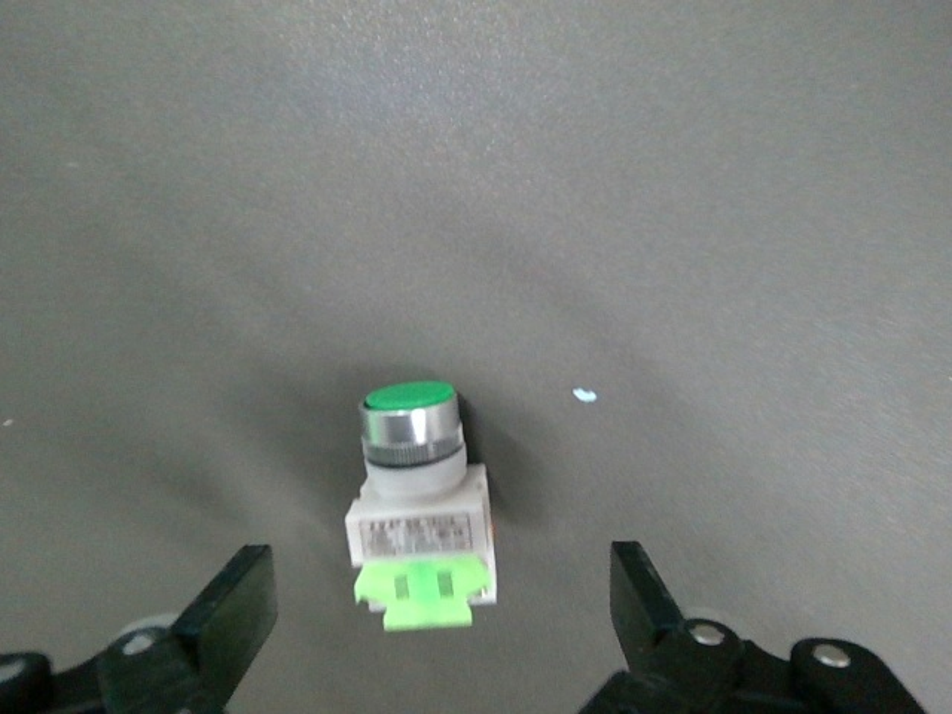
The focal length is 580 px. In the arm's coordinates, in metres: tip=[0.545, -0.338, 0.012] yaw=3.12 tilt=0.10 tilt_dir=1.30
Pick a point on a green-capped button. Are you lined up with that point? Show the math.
Green-capped button: pixel (417, 505)
Where the gripper would land: (444, 581)
Error right in the picture ≈ -0.005 m
Error up in the picture ≈ 0.028 m
Picture right, in the arm's axes = (cos(yaw), sin(yaw)) = (cos(3.12), sin(3.12)) = (-1.000, 0.022)
Picture up, in the arm's axes = (-sin(yaw), cos(yaw)) = (-0.022, -1.000)
Move = error right * picture right + error up * picture up = -0.005 * (-1.000, 0.022) + 0.028 * (-0.022, -1.000) = (0.004, -0.028) m
Goal = tip + move = (0.545, -0.338) + (0.004, -0.028) = (0.549, -0.366) m
Length of the move = sqrt(0.004^2 + (-0.028)^2) = 0.028 m
Lined up (within 0.02 m)? 0.028 >= 0.02, so no
